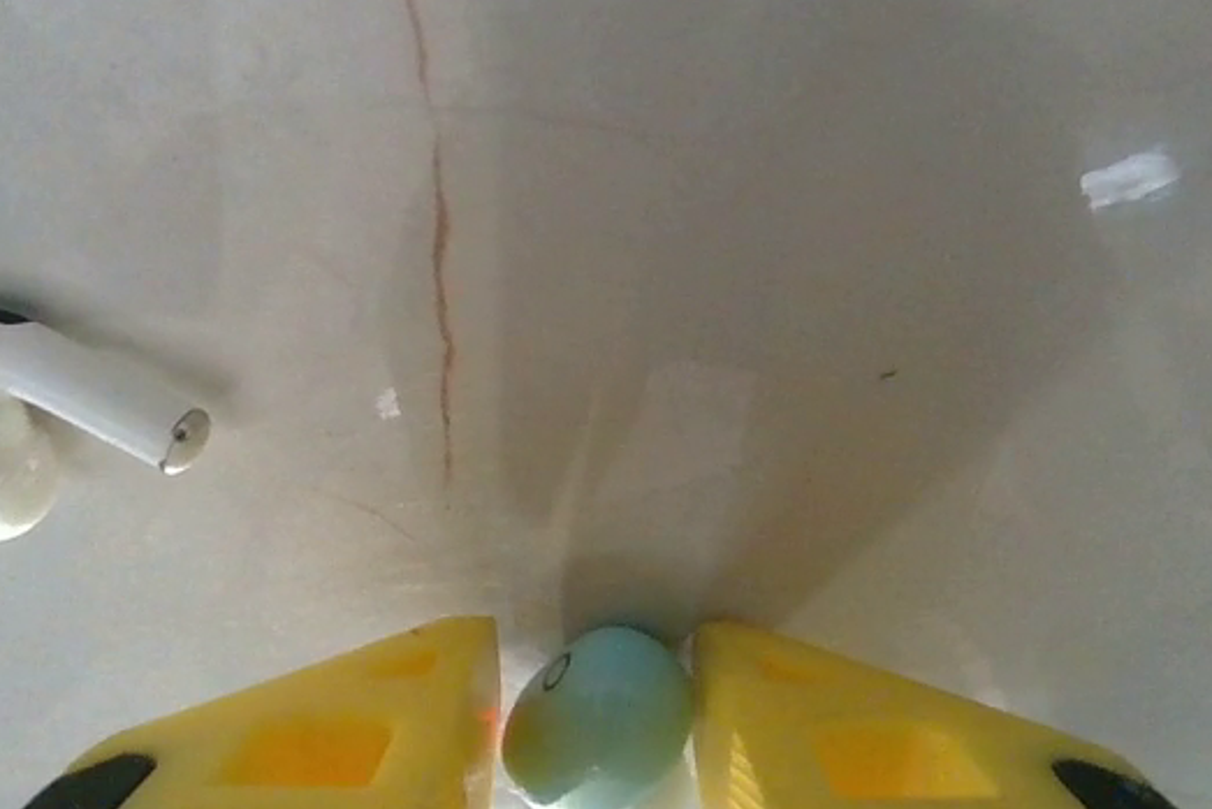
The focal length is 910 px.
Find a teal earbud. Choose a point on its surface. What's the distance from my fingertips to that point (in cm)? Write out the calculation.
Where the fingertips would meet: at (597, 663), depth ≈ 9.4 cm
Teal earbud: at (594, 722), depth ≈ 8.2 cm
Forward = object depth - fingertip depth = 8.2 - 9.4 = -1.2 cm
Right of the fingertips ≈ 0.0 cm
Down from the fingertips ≈ 0.1 cm
Total distance = √(forward² + right² + down²) = √((-1.2)² + 0.0² + 0.1²) = 1.2 cm
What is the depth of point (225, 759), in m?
0.064
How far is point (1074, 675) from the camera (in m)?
0.084
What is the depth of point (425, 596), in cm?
9.3
